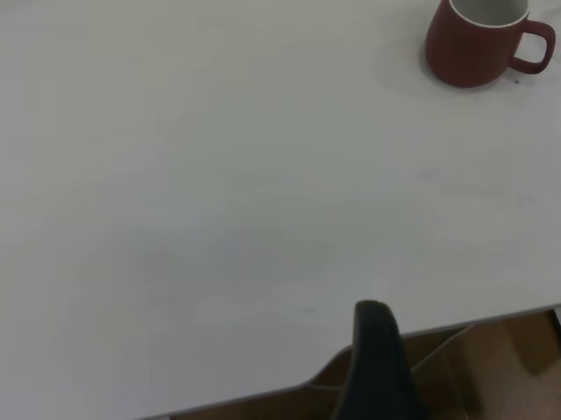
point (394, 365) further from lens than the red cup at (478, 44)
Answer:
nope
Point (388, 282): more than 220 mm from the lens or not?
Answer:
yep
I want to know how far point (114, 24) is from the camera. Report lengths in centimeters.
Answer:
That's 60.7 cm.
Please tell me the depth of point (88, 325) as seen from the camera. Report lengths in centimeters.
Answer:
About 46.1 cm from the camera.
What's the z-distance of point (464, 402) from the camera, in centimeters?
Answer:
The depth is 124.4 cm.
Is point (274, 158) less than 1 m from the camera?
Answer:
yep
